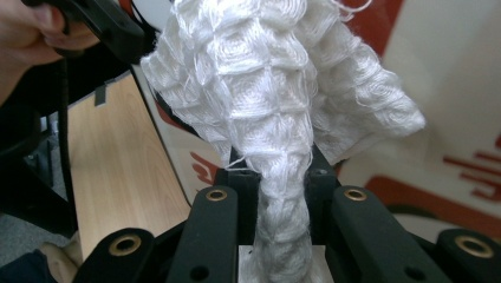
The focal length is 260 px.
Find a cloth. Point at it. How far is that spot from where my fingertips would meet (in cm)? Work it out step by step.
Where the fingertips would meet: at (270, 156), depth ≈ 11.2 cm
Cloth: at (260, 76), depth ≈ 7.1 cm
Forward = object depth − fingertip depth = 7.1 − 11.2 = -4.1 cm
Right of the fingertips ≈ -0.6 cm
Down from the fingertips ≈ -2.5 cm
Distance = √(forward² + right² + down²) = √((-4.1)² + (-0.6)² + (-2.5)²) = 4.8 cm
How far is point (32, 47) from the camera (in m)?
0.220
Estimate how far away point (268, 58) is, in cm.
6.9
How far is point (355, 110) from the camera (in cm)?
8.8
